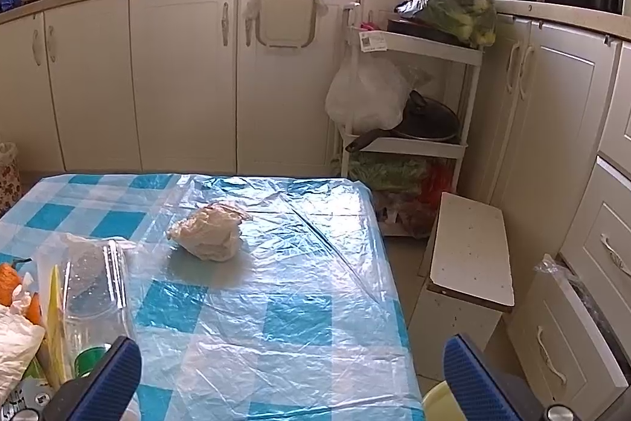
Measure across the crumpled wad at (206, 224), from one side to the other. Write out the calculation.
True span ≈ 5.6 cm
Opposite edges: (197, 258), (213, 204)
Span in the image = √((213 − 197)² + (258 − 204)²) = 56 px
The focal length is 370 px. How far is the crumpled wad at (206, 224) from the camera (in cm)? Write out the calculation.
Distance from the camera = focal length × true span / span in the image = 370 × 5.6 / 56 = 37.0 cm
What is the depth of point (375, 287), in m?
0.335
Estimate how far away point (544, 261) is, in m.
0.606
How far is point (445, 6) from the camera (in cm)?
70.1
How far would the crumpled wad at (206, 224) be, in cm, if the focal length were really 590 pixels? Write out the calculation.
Distance from the camera = focal length × true span / span in the image = 590 × 5.6 / 56 = 59.0 cm
